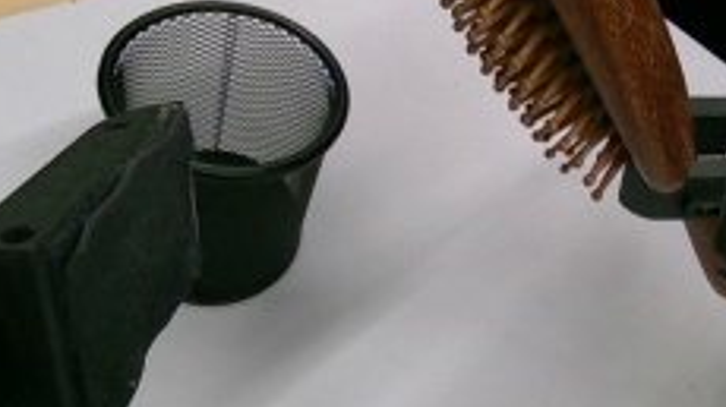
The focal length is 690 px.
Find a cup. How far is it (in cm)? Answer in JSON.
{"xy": [228, 175], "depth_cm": 22.6}
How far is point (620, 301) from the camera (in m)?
0.365
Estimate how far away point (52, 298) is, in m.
0.067
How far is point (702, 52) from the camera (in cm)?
55.0
